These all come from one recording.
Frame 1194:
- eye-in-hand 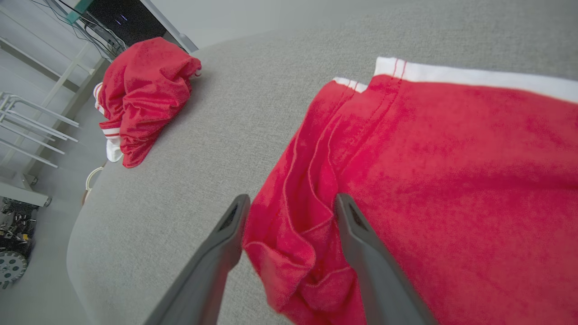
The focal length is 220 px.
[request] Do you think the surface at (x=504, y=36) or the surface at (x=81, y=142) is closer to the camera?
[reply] the surface at (x=504, y=36)
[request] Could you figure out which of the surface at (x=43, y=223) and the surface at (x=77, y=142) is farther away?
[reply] the surface at (x=77, y=142)
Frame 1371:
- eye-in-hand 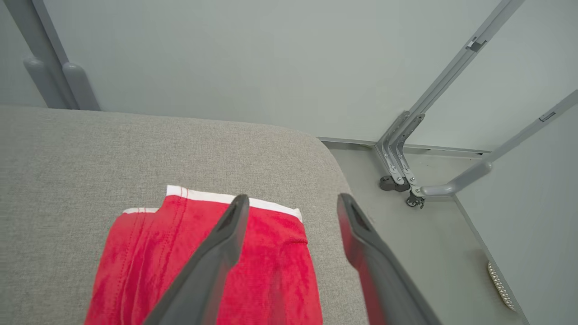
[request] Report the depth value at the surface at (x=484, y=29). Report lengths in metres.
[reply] 0.574 metres
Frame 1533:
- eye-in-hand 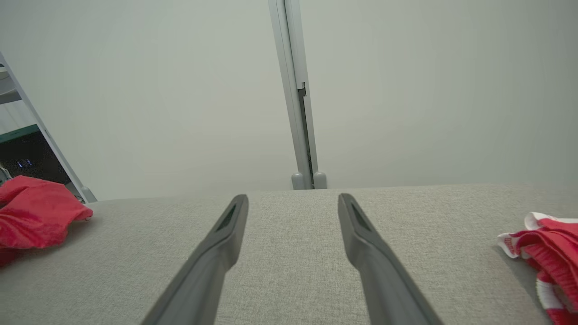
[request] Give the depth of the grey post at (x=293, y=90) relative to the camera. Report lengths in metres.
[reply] 0.595 metres
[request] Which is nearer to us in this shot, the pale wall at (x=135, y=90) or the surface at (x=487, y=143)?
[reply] the surface at (x=487, y=143)
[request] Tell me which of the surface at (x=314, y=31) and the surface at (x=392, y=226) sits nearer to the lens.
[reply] the surface at (x=392, y=226)
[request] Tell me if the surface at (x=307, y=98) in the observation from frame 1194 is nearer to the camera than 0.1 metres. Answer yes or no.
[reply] no
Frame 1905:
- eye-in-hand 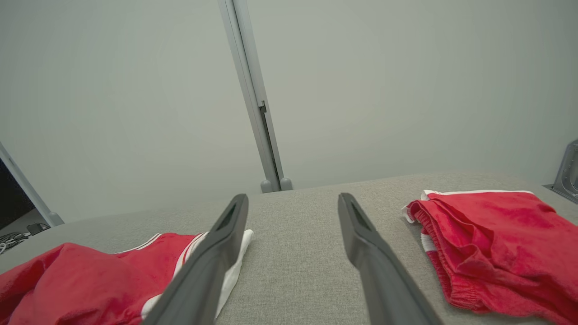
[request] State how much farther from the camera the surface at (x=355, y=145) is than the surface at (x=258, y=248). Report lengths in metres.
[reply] 0.414 metres
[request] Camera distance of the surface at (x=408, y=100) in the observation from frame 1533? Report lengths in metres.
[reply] 0.547 metres
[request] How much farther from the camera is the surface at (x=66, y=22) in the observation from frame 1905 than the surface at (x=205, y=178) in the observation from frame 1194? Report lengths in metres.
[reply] 0.359 metres
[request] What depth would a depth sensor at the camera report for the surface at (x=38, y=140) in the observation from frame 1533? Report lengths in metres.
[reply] 1.439 metres
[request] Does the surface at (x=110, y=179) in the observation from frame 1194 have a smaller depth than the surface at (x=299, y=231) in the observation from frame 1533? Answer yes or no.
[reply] no
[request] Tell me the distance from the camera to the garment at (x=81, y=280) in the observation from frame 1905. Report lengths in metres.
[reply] 0.179 metres
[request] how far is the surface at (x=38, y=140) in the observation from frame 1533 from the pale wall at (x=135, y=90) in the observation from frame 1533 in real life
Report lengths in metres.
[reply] 1.441 metres
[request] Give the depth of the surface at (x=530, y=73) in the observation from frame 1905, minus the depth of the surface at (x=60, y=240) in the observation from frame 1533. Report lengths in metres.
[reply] 0.238 metres
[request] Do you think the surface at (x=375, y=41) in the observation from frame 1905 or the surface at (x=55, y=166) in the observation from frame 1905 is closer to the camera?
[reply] the surface at (x=375, y=41) in the observation from frame 1905
